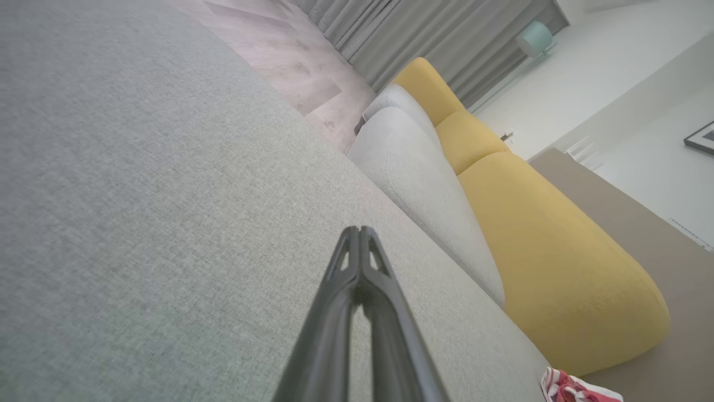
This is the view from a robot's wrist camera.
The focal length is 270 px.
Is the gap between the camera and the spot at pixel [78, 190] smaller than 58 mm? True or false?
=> False
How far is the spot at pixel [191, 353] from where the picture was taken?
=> Roughly 123 mm
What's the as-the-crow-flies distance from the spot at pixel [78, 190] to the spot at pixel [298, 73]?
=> Roughly 1755 mm
